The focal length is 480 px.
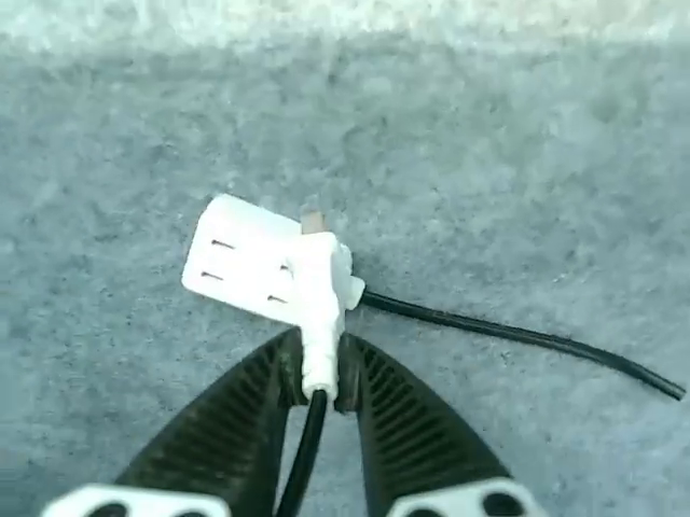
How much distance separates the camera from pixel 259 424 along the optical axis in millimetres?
94

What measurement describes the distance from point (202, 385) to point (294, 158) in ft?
0.325

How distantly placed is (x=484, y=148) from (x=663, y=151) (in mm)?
56

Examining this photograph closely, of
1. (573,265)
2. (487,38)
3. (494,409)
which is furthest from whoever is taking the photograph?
(494,409)

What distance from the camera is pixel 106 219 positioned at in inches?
6.47

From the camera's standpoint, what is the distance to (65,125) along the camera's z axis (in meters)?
0.153

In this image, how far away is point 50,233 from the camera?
16.7 centimetres

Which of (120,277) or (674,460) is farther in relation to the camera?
(674,460)

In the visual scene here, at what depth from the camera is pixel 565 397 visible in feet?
0.634

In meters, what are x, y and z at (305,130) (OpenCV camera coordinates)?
(-0.016, -0.040, 0.152)

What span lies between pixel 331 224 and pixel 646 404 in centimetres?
14.6

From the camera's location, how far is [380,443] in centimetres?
9.2

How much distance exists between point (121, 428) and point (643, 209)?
215 millimetres

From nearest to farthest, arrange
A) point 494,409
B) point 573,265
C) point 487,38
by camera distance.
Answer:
point 487,38
point 573,265
point 494,409

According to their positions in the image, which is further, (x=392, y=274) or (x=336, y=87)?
(x=392, y=274)

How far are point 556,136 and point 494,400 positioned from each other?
10.4 cm

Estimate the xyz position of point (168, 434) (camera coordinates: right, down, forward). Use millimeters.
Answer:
(-35, 32, 90)

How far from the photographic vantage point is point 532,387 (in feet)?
0.628

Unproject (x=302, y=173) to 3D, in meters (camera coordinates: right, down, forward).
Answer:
(-0.018, -0.028, 0.158)

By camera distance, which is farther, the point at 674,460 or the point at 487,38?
the point at 674,460

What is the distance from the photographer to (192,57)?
145 millimetres

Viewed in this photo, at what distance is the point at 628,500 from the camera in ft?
0.711

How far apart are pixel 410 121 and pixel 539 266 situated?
6.8 centimetres
